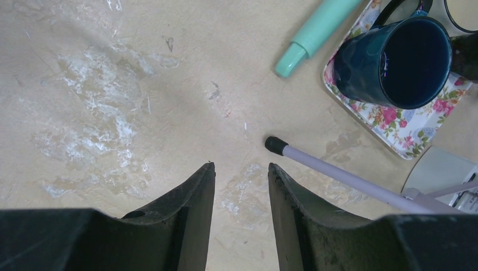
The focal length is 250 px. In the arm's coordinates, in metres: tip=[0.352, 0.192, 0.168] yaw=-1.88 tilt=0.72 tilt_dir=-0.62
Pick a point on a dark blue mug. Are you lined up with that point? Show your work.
Dark blue mug: pixel (392, 63)
Spot straight below the gripper: (208, 143)
Offset right in the picture ≈ 0.228 m
Offset up in the picture ≈ 0.099 m
Picture right, in the arm's axes = (cos(yaw), sin(yaw)) = (cos(-1.88), sin(-1.88)) = (-0.304, -0.953)
Picture up, in the arm's axes = (-sin(yaw), cos(yaw)) = (0.953, -0.304)
Move = offset right * picture right + offset up * picture up = 0.228 * (-0.304, -0.953) + 0.099 * (0.953, -0.304) = (0.025, -0.247) m
Target = tip + move = (0.352, 0.192) + (0.025, -0.247) = (0.377, -0.055) m
Length of the move = sqrt(0.025^2 + (-0.247)^2) = 0.248 m
Lined up (within 0.02 m)? 0.248 >= 0.02, so no
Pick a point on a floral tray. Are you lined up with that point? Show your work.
Floral tray: pixel (405, 128)
Spot straight below the gripper: (208, 143)
Offset right in the picture ≈ 0.293 m
Offset up in the picture ≈ 0.012 m
Picture right, in the arm's axes = (cos(yaw), sin(yaw)) = (cos(-1.88), sin(-1.88)) = (-0.304, -0.953)
Picture up, in the arm's axes = (-sin(yaw), cos(yaw)) = (0.953, -0.304)
Move = offset right * picture right + offset up * picture up = 0.293 * (-0.304, -0.953) + 0.012 * (0.953, -0.304) = (-0.078, -0.283) m
Target = tip + move = (0.352, 0.192) + (-0.078, -0.283) = (0.274, -0.091) m
Length of the move = sqrt((-0.078)^2 + (-0.283)^2) = 0.294 m
Lined up (within 0.02 m)? 0.294 >= 0.02, so no
